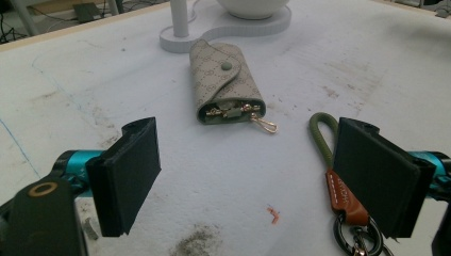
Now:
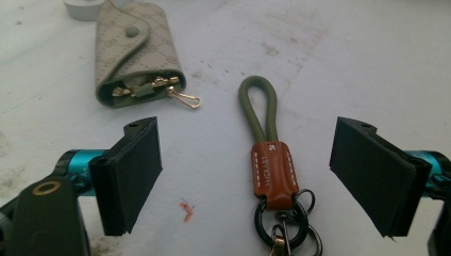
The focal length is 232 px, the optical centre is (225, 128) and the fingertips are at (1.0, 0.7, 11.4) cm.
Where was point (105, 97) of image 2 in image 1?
[201, 115]
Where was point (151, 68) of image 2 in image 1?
[242, 96]
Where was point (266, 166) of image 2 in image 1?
[342, 187]
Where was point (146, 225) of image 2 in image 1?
[241, 222]
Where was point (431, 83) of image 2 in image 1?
out of view
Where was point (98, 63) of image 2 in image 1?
[200, 87]
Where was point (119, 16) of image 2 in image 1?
[213, 53]
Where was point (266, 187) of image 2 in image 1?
[344, 203]
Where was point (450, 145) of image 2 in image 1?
out of view
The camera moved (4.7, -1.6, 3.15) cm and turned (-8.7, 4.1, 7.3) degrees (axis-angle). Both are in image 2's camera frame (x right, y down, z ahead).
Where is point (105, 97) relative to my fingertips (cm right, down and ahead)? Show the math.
Match in image 1: (201, 115)
Lens distortion: small
Corrected for the turn = (201, 115) rotated by (8.7, -4.1, -7.3) degrees = (180, 83)
Shift in x = 180 - 105 = 75 px
Pixels from centre = 180 - 225 = -45 px
Depth = (focal length * move right - pixels from centre * move ahead) / shift = (232 * 4.7 - (-45) * 3.15) / 75 = (1090.4 - (-141.75)) / 75 = 1232.15 / 75 = 16.4 cm
Right of the camera = (x - centre x) * depth / focal length = (105 - 225) * 16.4 / 232 = -8.5 cm
Down from the camera = (y - centre y) * depth / focal length = (97 - 128) * 16.4 / 232 = -2.2 cm
From the fingertips = (right, down, depth) - fingertips = (-8.5, -2.2, 16.4) - (1.0, 0.7, 11.4) = (-9.5, -2.9, 5.0) cm
Between the fingers? no
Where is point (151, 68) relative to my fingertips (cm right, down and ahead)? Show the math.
Match in image 1: (242, 96)
Lens distortion: small
Corrected for the turn = (242, 96) rotated by (8.7, -4.1, -7.3) degrees = (219, 58)
Shift in x = 219 - 151 = 68 px
Pixels from centre = 219 - 225 = -6 px
Depth = (focal length * move right - pixels from centre * move ahead) / shift = (232 * 4.7 - (-6) * 3.15) / 68 = (1090.4 - (-18.9)) / 68 = 1109.3 / 68 = 16.3 cm
Right of the camera = (x - centre x) * depth / focal length = (151 - 225) * 16.3 / 232 = -5.2 cm
Down from the camera = (y - centre y) * depth / focal length = (68 - 128) * 16.3 / 232 = -4.2 cm
From the fingertips = (right, down, depth) - fingertips = (-5.2, -4.2, 16.3) - (1.0, 0.7, 11.4) = (-6.2, -4.9, 4.9) cm
Between the fingers? no
